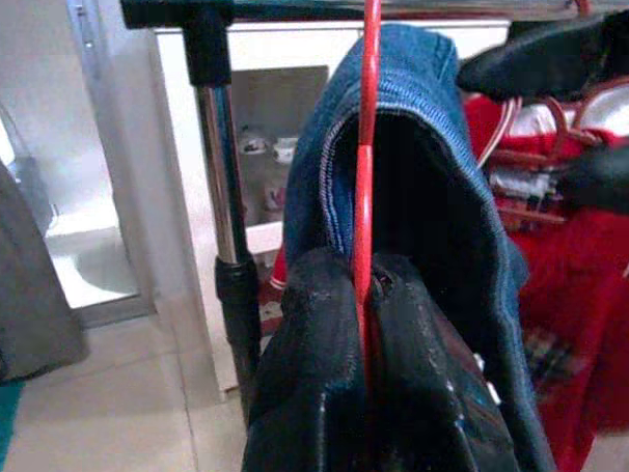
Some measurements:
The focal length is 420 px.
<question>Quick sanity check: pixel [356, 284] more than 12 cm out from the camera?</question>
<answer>No</answer>
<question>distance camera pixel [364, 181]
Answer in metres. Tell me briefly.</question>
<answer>Looking through the camera, pixel [364, 181] is about 0.078 m away.</answer>
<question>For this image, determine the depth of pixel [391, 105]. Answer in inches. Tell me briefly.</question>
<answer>Pixel [391, 105] has a depth from the camera of 3.4 in.</answer>
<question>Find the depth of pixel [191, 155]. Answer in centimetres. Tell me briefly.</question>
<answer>Pixel [191, 155] lies at roughly 75.8 cm from the camera.</answer>
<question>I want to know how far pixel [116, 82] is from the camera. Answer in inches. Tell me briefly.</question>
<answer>From where the picture was taken, pixel [116, 82] is about 39.0 in away.</answer>
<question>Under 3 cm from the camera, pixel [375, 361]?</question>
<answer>No</answer>
